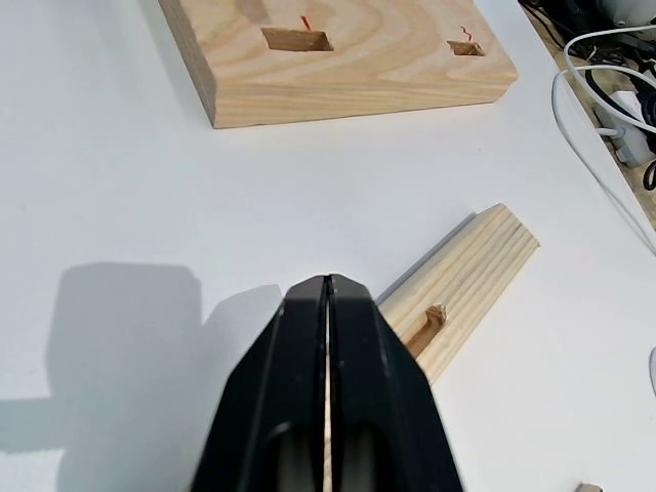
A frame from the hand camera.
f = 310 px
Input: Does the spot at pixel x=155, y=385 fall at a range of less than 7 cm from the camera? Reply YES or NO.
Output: NO
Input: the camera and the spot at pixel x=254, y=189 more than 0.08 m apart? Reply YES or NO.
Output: YES
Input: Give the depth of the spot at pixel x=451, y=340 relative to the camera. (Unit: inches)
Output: The depth is 5.5 in.
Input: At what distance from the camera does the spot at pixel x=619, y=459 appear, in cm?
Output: I'd say 19.0 cm.
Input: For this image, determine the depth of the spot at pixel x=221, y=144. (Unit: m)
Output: Around 0.145 m.
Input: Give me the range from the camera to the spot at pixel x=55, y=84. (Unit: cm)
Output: The depth is 12.3 cm.
